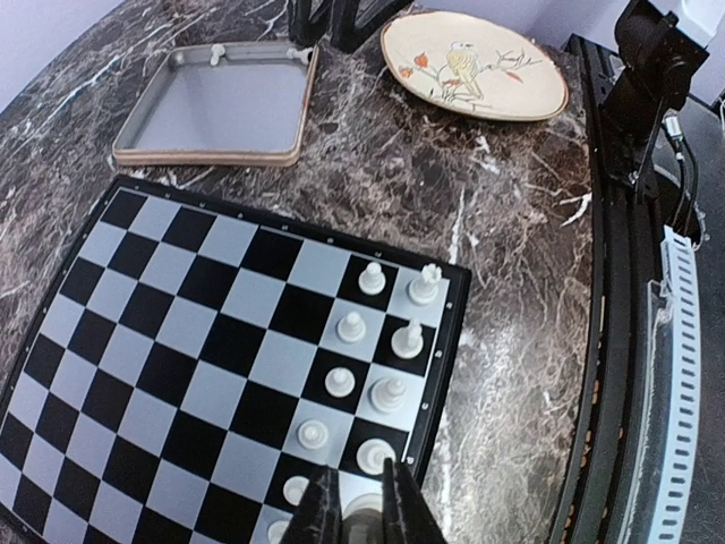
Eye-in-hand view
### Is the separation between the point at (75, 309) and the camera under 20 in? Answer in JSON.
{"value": true}

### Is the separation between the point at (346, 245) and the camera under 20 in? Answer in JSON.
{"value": true}

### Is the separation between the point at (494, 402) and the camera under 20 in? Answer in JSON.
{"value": true}

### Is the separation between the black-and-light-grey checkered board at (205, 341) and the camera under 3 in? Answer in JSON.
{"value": false}

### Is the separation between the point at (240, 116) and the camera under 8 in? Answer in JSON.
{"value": false}

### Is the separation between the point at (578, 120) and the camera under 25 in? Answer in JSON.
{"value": true}

